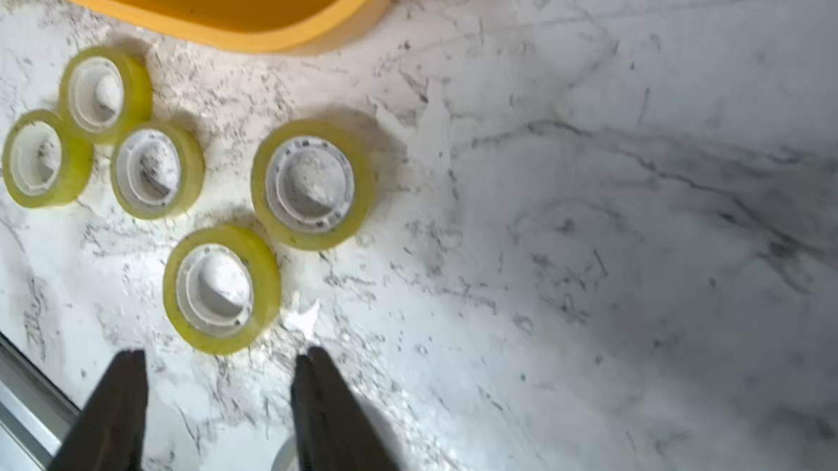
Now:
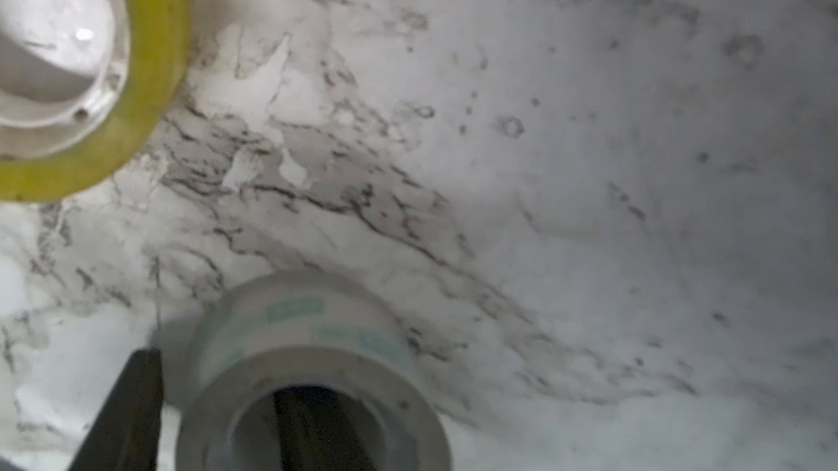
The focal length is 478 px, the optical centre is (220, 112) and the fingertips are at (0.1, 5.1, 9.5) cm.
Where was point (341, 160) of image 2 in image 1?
[346, 358]
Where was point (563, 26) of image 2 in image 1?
[435, 304]
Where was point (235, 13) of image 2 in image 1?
[297, 286]
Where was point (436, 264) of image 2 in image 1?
[398, 422]
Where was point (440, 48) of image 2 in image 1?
[383, 309]
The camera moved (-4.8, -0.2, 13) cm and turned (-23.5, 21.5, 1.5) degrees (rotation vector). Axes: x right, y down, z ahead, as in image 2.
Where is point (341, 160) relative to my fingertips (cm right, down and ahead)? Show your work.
Same point in image 1: (346, 358)
Lens distortion: small
With the camera's turn undone = (346, 358) rotated by (23.5, -21.5, -1.5) degrees = (161, 138)
Shift in x = 161 − 341 = -180 px
Pixels from centre = 161 − 220 = -59 px
Depth = (focal length × move right − pixels from centre × move ahead) / shift = (478 × (-4.8) − (-59) × 13) / (-180) = (-2294.4 − (-767)) / (-180) = -1527.4 / (-180) = 8.5 cm
Right of the camera = (x − centre x) × depth / focal length = (341 − 220) × 8.5 / 478 = 2.2 cm
Down from the camera = (y − centre y) × depth / focal length = (160 − 112) × 8.5 / 478 = 0.9 cm
Offset = (right, down, depth) − fingertips = (2.2, 0.9, 8.5) − (0.1, 5.1, 9.5) = (2.1, -4.2, -1.0) cm
Between the fingers? no
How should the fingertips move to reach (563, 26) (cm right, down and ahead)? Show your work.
Same point in image 1: (435, 304)
Lens distortion: small
With the camera's turn undone = (435, 304) rotated by (23.5, -21.5, -1.5) degrees = (235, 87)
Shift in x = 235 − 563 = -328 px
Pixels from centre = 235 − 220 = 15 px
Depth = (focal length × move right − pixels from centre × move ahead) / shift = (478 × (-4.8) − 15 × 13) / (-328) = (-2294.4 − 195) / (-328) = -2489.4 / (-328) = 7.6 cm
Right of the camera = (x − centre x) × depth / focal length = (563 − 220) × 7.6 / 478 = 5.5 cm
Down from the camera = (y − centre y) × depth / focal length = (26 − 112) × 7.6 / 478 = -1.4 cm
Offset = (right, down, depth) − fingertips = (5.5, -1.4, 7.6) − (0.1, 5.1, 9.5) = (5.4, -6.5, -1.9) cm
Between the fingers? no
